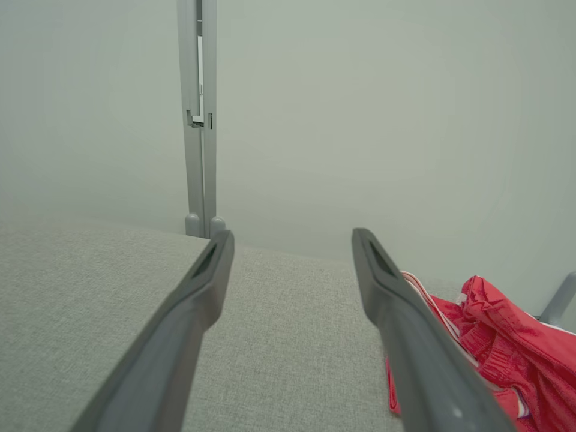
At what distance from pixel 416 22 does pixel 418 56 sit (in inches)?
2.30

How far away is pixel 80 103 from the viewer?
678 millimetres

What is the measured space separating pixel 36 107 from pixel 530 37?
42.59 inches

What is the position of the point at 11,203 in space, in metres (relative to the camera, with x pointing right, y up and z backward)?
(-0.799, 0.035, -0.812)

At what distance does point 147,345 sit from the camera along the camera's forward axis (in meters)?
0.065

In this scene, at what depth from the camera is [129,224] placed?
2.638 ft

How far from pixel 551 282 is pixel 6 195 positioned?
1.505 m

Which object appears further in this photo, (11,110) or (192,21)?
(11,110)

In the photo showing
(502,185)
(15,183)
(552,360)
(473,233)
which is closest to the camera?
(552,360)

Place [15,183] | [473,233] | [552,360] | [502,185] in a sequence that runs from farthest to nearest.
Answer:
[15,183]
[473,233]
[502,185]
[552,360]

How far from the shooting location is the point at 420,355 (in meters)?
0.063

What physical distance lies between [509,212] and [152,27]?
2.897ft

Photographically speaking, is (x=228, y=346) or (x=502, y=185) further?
(x=502, y=185)

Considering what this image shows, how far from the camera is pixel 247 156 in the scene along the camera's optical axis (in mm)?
692

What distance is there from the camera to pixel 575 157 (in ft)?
2.014

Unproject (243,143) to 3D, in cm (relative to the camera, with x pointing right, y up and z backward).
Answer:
(-10.3, 16.8, -67.9)

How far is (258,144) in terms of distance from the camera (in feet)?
2.217

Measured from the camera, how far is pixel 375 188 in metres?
0.691

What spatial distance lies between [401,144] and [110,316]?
1.990ft

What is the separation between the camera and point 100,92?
26.06 inches

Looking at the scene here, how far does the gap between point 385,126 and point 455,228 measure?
0.304m

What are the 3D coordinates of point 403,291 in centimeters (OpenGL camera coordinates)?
(3.1, -2.0, -7.9)

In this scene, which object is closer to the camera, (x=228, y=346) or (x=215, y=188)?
(x=228, y=346)
